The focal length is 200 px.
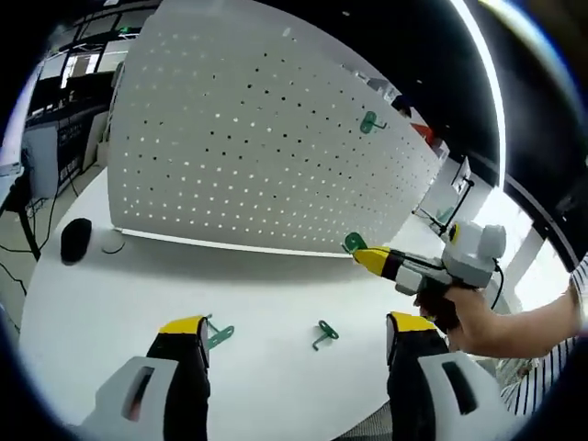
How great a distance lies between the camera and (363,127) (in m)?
0.294

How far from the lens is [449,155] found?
3815 mm

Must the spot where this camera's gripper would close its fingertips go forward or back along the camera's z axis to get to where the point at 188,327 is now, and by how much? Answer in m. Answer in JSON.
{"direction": "back", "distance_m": 0.042}

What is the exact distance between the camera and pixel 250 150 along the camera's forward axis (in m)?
0.264

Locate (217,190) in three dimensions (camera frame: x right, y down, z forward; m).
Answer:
(-0.123, -0.057, 0.285)

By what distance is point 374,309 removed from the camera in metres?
0.392

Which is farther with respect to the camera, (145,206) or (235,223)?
(235,223)

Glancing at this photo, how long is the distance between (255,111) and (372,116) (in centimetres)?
20.1

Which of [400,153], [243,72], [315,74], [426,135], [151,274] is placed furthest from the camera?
[426,135]

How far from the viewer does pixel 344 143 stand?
0.307 m

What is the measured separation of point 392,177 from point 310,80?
0.924 feet

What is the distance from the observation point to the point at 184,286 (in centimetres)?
25.4

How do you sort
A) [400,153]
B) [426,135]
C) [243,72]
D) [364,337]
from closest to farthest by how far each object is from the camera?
1. [243,72]
2. [364,337]
3. [400,153]
4. [426,135]

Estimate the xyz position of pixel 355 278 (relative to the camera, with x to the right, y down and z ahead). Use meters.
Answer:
(0.148, 0.130, 0.458)

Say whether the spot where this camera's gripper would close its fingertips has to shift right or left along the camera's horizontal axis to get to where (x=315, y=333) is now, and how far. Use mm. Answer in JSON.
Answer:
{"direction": "right", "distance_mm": 36}

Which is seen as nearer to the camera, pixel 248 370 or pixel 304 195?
pixel 248 370

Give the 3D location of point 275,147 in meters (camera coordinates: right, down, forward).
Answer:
(-0.031, -0.119, 0.274)

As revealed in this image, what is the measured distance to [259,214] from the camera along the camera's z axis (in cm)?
34.2

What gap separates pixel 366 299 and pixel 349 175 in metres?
0.279

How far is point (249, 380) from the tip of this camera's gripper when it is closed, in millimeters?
166

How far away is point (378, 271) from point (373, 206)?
25.3 cm

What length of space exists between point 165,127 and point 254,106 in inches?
5.02

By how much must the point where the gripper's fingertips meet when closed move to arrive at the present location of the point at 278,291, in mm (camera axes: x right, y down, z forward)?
(-27, 65, 209)

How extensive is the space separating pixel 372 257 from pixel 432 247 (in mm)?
1217

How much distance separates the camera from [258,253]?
39.2 cm

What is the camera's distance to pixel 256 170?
0.288 metres
